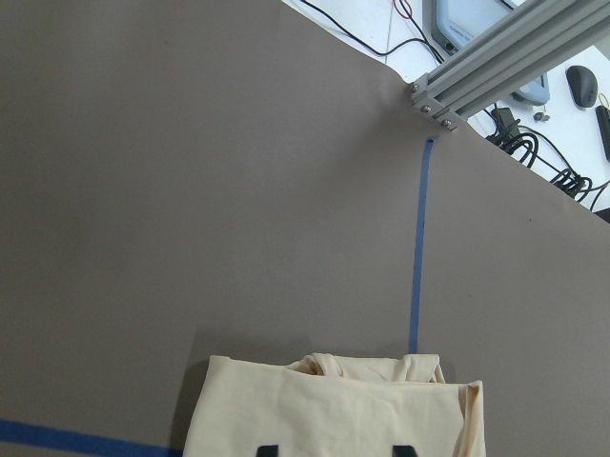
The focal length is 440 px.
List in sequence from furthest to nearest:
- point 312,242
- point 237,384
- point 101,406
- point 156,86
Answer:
1. point 312,242
2. point 156,86
3. point 237,384
4. point 101,406

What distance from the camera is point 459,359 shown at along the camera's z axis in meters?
0.417

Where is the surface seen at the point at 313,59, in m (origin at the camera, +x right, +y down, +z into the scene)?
(0.007, -0.165, 0.425)

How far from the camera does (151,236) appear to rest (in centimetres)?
29.4

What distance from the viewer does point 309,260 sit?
357 millimetres

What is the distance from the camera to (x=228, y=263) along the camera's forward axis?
31.9cm

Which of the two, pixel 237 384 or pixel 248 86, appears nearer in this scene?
pixel 237 384

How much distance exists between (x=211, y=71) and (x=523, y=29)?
0.265 metres

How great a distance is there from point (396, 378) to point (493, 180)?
0.288 meters

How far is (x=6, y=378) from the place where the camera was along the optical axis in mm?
232

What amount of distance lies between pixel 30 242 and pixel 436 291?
1.100 feet

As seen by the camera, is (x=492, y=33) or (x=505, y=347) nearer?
(x=492, y=33)

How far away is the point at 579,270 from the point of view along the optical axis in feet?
1.910

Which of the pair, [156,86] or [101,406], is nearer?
[101,406]

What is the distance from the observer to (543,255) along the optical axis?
547 mm

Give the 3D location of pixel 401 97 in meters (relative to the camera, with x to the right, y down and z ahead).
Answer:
(0.104, -0.145, 0.481)

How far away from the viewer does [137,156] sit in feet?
1.000

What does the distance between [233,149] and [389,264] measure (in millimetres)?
172

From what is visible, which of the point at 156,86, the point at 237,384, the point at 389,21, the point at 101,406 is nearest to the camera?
the point at 101,406

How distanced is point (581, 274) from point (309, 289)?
16.97 inches

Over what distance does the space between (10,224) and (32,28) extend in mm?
137

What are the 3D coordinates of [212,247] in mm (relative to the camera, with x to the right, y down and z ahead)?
(-66, 11, 315)

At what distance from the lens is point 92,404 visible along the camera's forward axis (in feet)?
0.818
